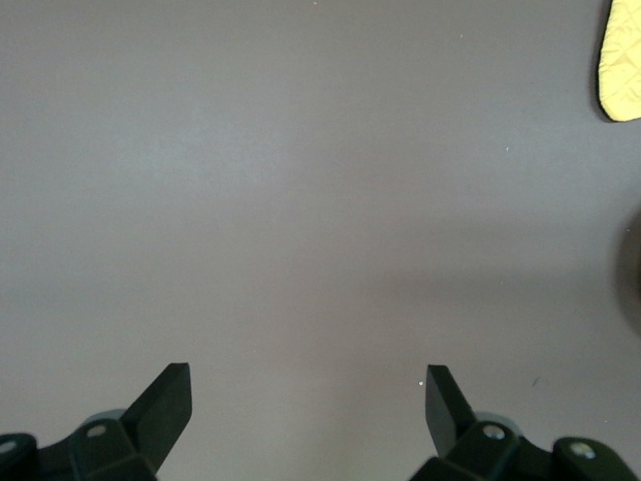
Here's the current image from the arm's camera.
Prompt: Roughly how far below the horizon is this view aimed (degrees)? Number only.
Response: 82

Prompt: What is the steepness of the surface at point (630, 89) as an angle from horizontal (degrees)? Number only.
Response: 3

